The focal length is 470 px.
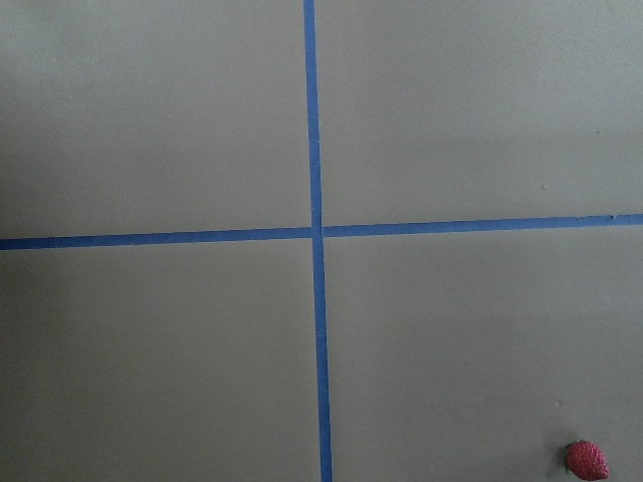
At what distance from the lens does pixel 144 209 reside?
0.429 metres

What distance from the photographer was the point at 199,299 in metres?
0.422

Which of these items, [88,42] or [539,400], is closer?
[539,400]

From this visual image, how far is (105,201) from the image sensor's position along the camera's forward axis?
1.411 ft

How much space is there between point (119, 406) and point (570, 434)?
0.399 meters

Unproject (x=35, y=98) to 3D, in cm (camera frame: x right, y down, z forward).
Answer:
(-27.0, -13.7, 43.9)

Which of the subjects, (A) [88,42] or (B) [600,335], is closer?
(B) [600,335]

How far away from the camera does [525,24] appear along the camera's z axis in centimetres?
43.5

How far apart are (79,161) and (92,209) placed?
0.047 metres

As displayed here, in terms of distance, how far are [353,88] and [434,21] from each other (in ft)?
0.328

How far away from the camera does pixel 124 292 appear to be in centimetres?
42.4

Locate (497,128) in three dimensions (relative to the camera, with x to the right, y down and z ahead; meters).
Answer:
(0.161, -0.106, 0.428)

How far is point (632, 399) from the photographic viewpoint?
408mm

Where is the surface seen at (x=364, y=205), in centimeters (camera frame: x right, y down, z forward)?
(3.8, -3.5, 42.5)

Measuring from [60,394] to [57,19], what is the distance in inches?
13.84

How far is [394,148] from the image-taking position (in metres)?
0.429

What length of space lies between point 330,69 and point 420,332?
25.5 cm

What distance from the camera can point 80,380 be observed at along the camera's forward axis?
0.419 m

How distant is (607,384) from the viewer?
410 mm

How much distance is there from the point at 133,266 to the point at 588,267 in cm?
41.0
